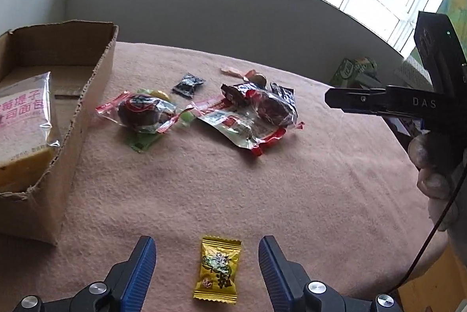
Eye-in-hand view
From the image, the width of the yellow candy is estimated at 25 mm.
